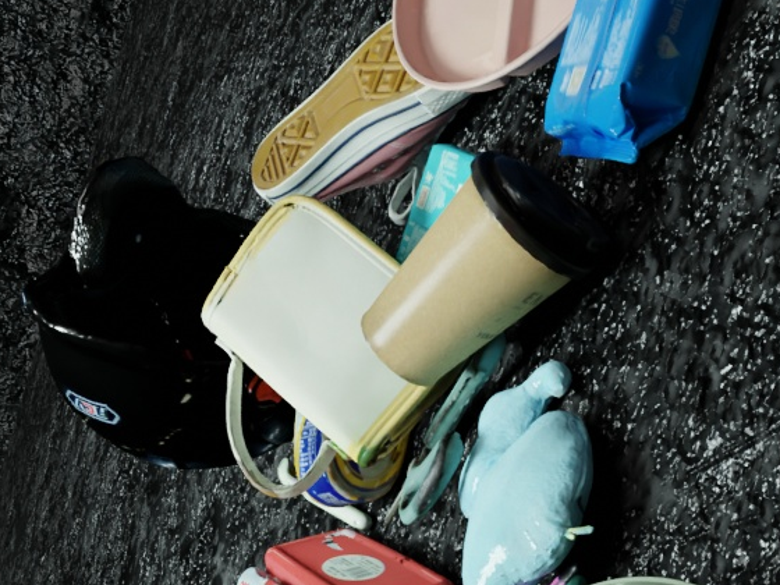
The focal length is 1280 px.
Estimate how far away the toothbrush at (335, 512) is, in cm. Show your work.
Edges: (277, 465), (368, 529)
Real size across the line of sight ≈ 8.9 cm
Apparent size = √((368 − 277)² + (529 − 465)²) = 111 px
Distance = focal length × real size ÷ apparent size = 1280 × 8.9 ÷ 111 = 102.6 cm
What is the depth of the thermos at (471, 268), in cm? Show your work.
Edges: (554, 181), (411, 383)
Real size across the line of sight ≈ 14.5 cm
Apparent size = √((554 − 411)² + (383 − 181)²) = 247 px
Distance = focal length × real size ÷ apparent size = 1280 × 14.5 ÷ 247 = 75.1 cm
